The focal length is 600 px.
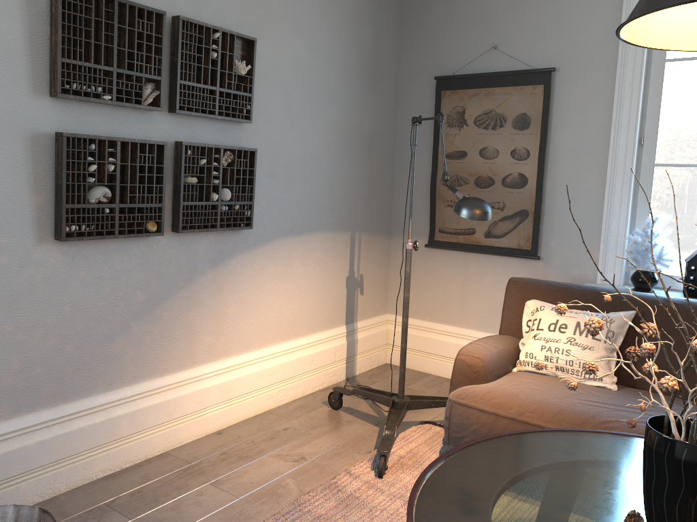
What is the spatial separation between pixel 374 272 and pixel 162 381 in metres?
1.80

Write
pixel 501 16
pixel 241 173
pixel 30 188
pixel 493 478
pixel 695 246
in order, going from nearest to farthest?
pixel 493 478
pixel 30 188
pixel 241 173
pixel 695 246
pixel 501 16

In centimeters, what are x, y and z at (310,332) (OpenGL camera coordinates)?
(-23, -46, -370)

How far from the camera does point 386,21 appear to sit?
3999 mm

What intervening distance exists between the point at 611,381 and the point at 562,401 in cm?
35

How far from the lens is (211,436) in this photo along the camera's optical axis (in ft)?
9.94

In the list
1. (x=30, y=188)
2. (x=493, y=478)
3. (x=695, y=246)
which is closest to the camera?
(x=493, y=478)

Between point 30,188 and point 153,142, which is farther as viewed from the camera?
point 153,142

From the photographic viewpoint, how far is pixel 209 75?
2.79 metres

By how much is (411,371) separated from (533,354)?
1446 millimetres

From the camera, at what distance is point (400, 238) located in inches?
168

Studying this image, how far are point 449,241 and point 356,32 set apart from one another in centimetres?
146

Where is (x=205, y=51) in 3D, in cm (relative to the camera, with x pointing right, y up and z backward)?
(-66, 95, -278)

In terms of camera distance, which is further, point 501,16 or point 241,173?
point 501,16

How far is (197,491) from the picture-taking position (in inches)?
98.6

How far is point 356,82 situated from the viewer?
380 cm

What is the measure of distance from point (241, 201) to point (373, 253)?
4.45 feet

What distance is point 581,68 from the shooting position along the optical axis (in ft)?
11.4

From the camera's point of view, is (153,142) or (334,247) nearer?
(153,142)

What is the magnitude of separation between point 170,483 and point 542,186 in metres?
2.59

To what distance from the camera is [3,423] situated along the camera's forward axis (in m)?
2.26

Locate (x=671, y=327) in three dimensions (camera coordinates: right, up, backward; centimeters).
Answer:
(146, -32, -274)

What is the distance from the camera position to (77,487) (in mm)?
2491
